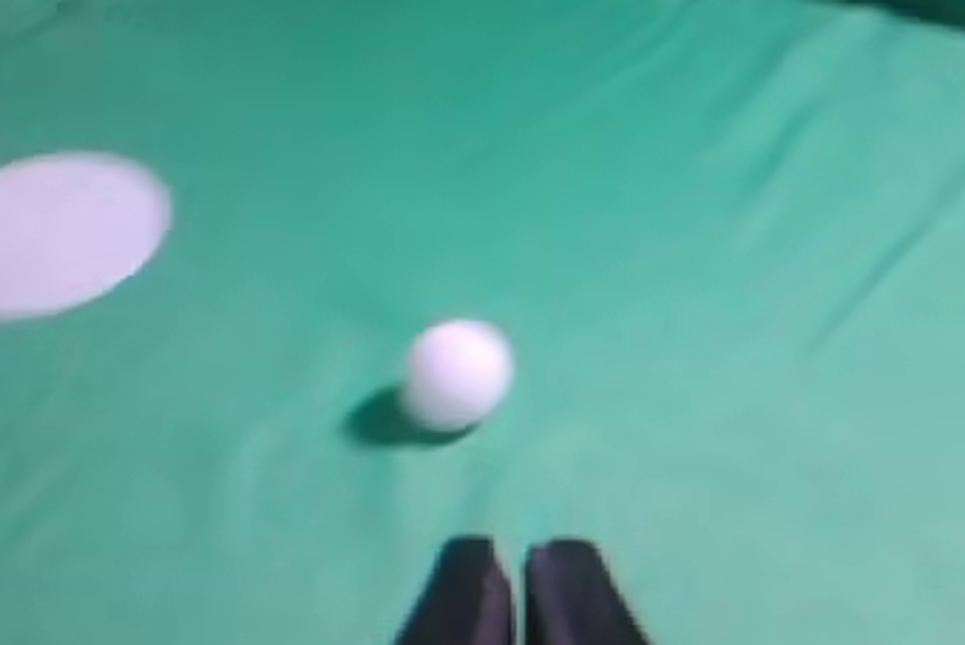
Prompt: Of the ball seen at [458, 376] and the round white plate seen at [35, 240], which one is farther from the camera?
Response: The round white plate

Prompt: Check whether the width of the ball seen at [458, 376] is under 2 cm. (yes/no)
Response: No

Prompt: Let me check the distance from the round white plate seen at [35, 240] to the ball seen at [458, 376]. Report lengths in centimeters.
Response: 28.8 cm

